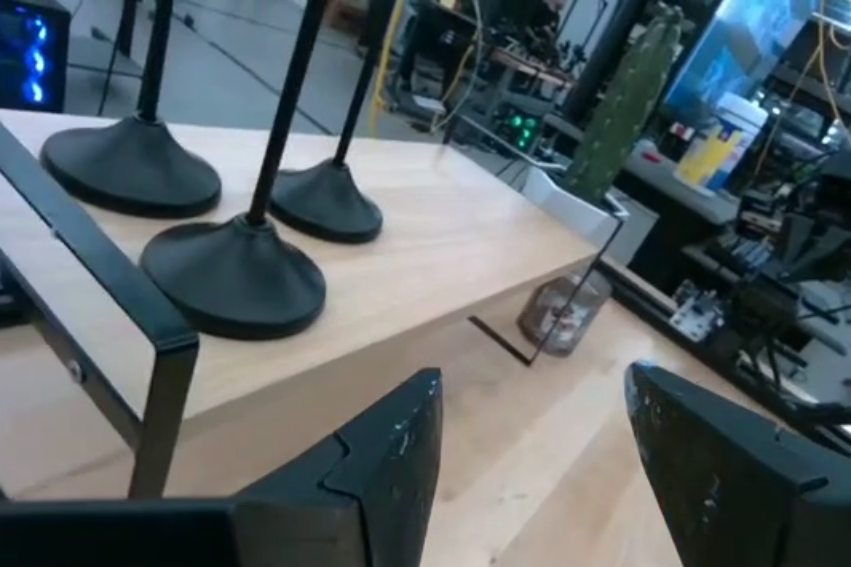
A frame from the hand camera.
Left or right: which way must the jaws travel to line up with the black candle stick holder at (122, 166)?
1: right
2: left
2

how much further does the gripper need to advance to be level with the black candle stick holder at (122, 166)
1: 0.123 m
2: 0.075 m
1

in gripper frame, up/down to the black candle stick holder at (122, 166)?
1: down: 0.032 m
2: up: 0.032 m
2

